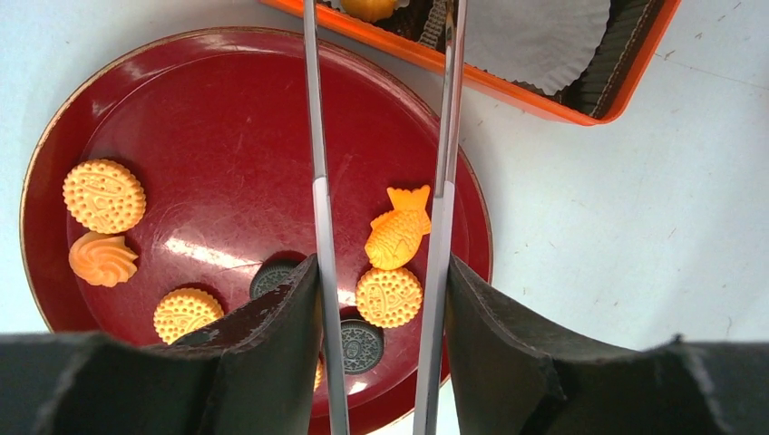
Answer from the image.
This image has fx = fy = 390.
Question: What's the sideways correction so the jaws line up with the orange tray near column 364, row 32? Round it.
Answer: Left: 1 centimetre.

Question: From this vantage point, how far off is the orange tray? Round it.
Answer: Approximately 19 centimetres.

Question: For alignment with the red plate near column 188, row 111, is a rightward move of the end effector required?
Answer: No.

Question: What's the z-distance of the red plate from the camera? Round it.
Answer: Approximately 24 centimetres.

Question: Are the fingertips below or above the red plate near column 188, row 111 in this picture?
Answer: The fingertips appear below the red plate near column 188, row 111 in the picture.

